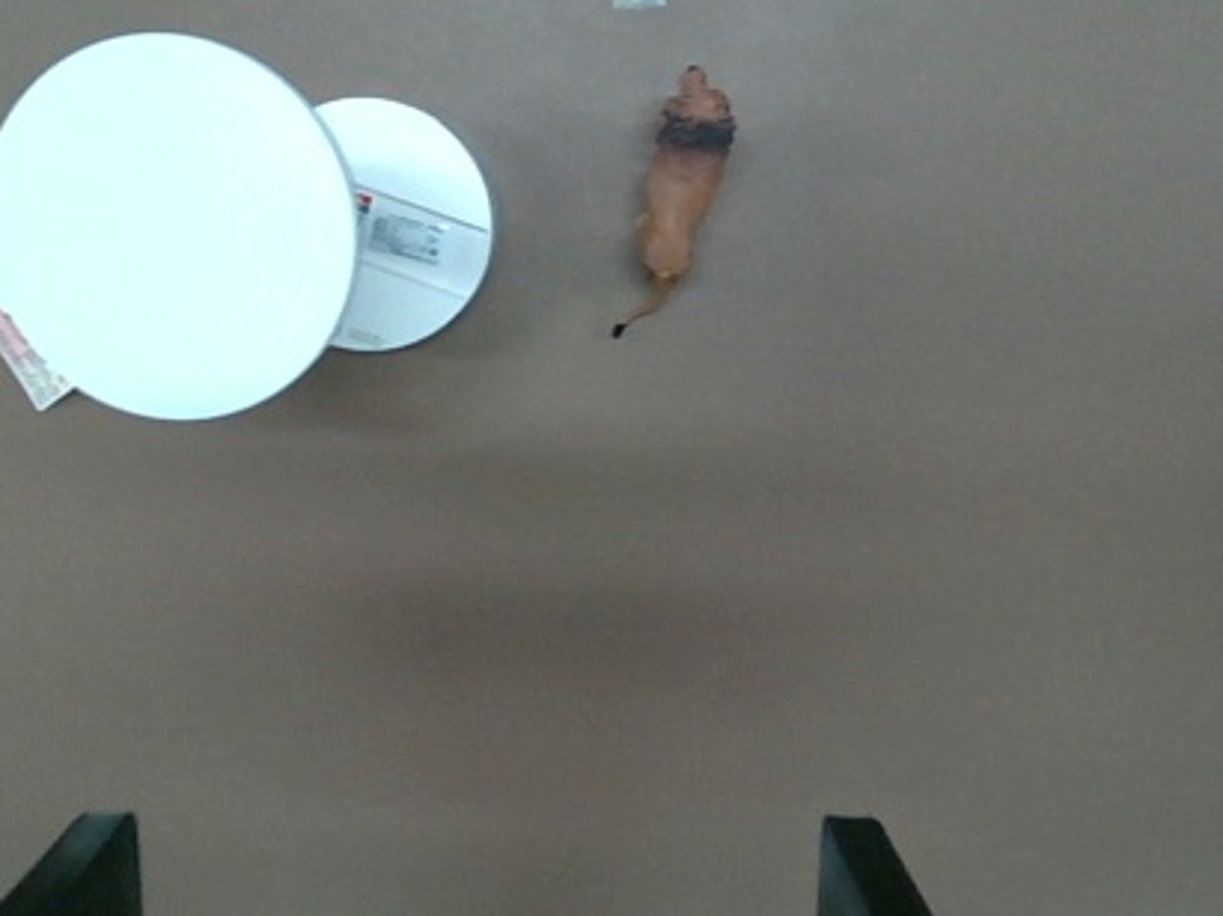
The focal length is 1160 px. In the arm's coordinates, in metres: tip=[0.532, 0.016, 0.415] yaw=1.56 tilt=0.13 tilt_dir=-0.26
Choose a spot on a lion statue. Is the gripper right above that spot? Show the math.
Lion statue: pixel (688, 194)
Spot straight below the gripper: (562, 355)
Offset right in the image ≈ 0.059 m
Offset up in the image ≈ 0.079 m
Image right, in the arm's axes = (cos(yaw), sin(yaw)) = (cos(1.56), sin(1.56)) = (0.011, 1.000)
Image up, in the arm's axes = (-sin(yaw), cos(yaw)) = (-1.000, 0.011)
Move = offset right × image right + offset up × image up = 0.059 × (0.011, 1.000) + 0.079 × (-1.000, 0.011) = (-0.078, 0.060) m
New position = tip + move = (0.532, 0.016) + (-0.078, 0.060) = (0.454, 0.076) m
Distance to move = √((-0.078)² + 0.060²) = 0.098 m
Lined up (within 0.02 m)? 0.098 ≥ 0.02, so no
